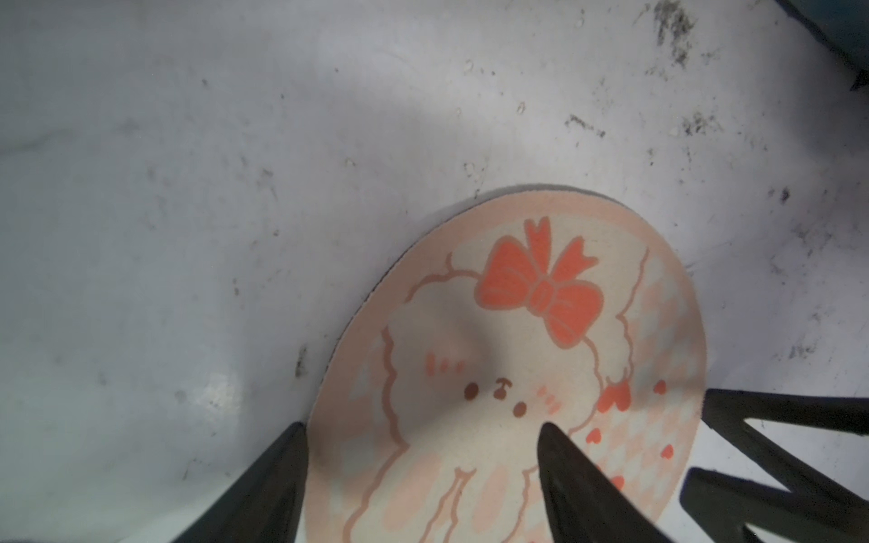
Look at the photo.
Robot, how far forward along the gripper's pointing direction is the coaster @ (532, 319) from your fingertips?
The coaster is 2.5 cm ahead.

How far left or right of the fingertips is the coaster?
Just about 3.6 cm right.

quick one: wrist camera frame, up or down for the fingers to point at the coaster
The answer is up.

